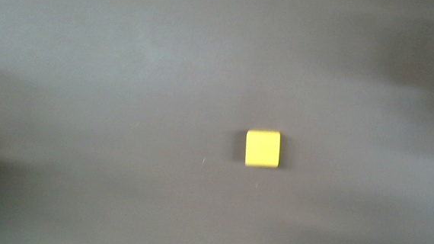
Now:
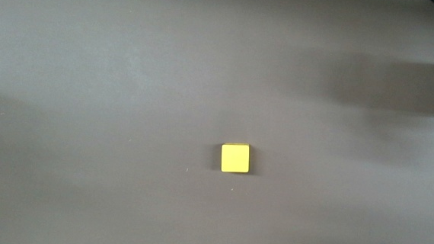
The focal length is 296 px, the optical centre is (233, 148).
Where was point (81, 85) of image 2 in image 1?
[81, 58]
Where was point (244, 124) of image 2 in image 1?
[274, 107]
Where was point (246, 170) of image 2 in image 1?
[275, 163]
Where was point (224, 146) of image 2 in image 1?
[249, 134]
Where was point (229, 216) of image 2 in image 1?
[252, 216]
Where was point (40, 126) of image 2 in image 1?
[36, 105]
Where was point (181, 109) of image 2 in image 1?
[198, 87]
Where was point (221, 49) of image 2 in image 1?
[248, 14]
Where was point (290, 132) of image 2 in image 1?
[330, 117]
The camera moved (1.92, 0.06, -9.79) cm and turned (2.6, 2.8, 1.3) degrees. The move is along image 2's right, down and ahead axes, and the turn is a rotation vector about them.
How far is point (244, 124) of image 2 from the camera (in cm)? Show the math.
In image 1: (274, 107)
Lens distortion: small
With the camera's turn undone = (274, 107) rotated by (-2.6, -2.8, -1.3) degrees = (258, 120)
Parallax in x = 258 − 244 = 14 px
Pixels from centre = 258 − 233 = 25 px
Depth = (focal length × move right − pixels from centre × move ahead) / parallax = (296 × 1.92 − 25 × (-9.79)) / 14 = (568.32 − (-244.75)) / 14 = 813.07 / 14 = 58.1 cm
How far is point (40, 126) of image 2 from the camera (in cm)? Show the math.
In image 1: (36, 105)
Lens distortion: small
With the camera's turn undone = (36, 105) rotated by (-2.6, -2.8, -1.3) degrees = (15, 122)
Parallax in x = 15 − 40 = -25 px
Pixels from centre = 15 − 233 = -218 px
Depth = (focal length × move right − pixels from centre × move ahead) / parallax = (296 × 1.92 − (-218) × (-9.79)) / (-25) = (568.32 − 2134.22) / (-25) = -1565.9 / (-25) = 62.6 cm
